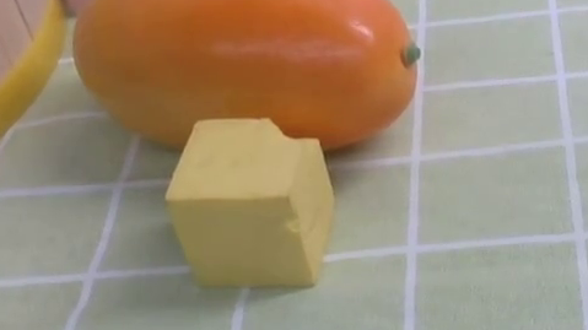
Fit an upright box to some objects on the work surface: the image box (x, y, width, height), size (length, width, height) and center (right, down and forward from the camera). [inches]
1. yellow block: [166, 119, 168, 168], [1.5, 1.3, 1.3], [-0.3, 0.5, 12.4] in

